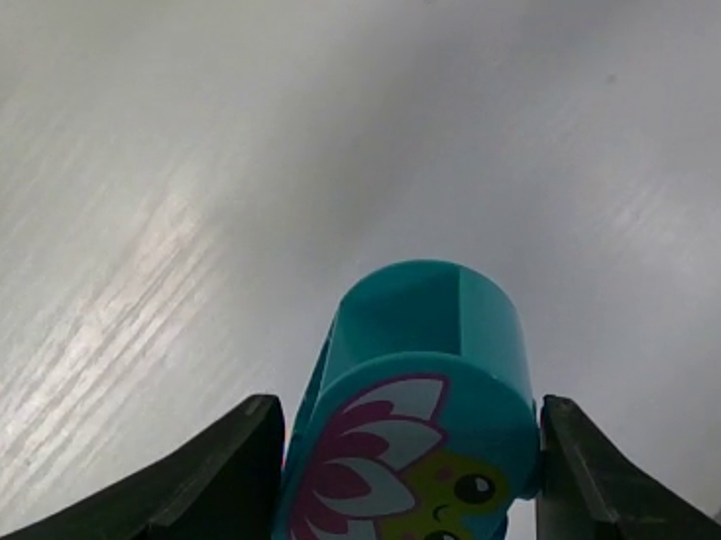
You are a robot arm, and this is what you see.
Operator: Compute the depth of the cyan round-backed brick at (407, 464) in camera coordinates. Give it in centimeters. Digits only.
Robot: 12.5
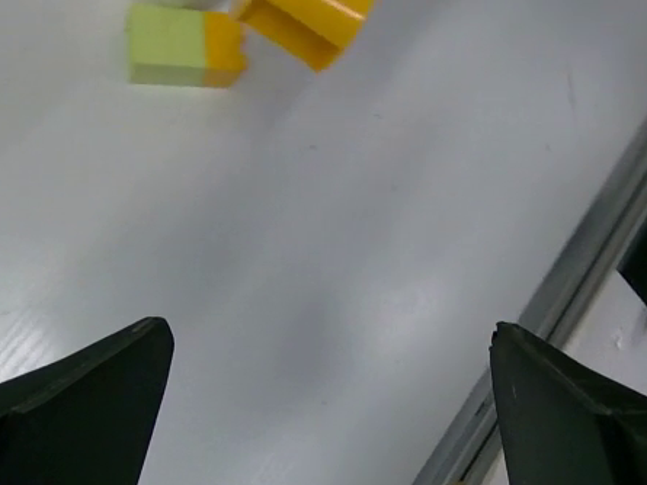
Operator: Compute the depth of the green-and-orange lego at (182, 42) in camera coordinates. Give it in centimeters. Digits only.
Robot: 31.2
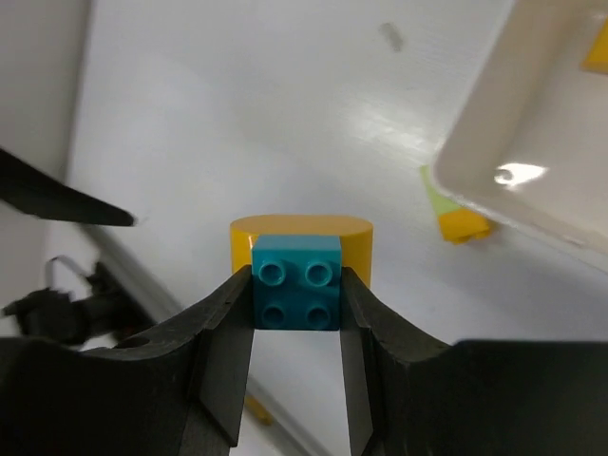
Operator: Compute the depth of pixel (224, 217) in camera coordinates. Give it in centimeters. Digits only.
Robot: 44.6
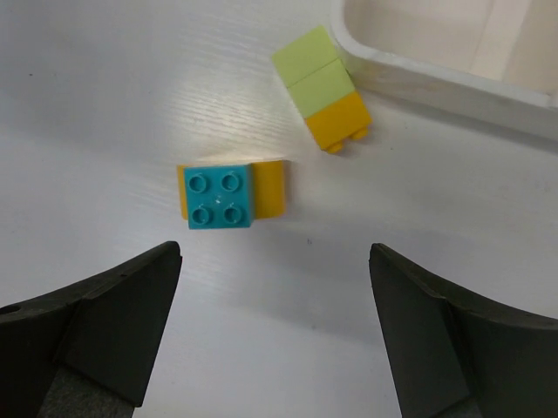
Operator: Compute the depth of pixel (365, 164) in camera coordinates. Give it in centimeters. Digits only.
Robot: 21.7
